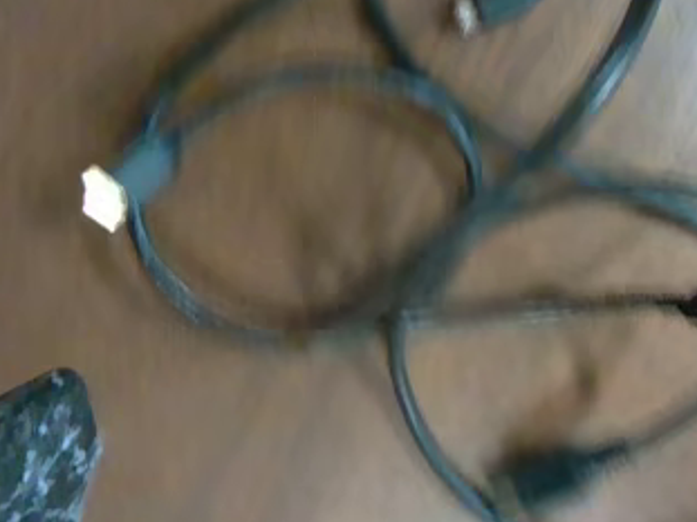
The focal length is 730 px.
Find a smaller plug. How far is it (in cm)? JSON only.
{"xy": [543, 476], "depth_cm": 25.8}
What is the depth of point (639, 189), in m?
0.268
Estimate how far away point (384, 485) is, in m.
0.255
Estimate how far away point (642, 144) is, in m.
0.267
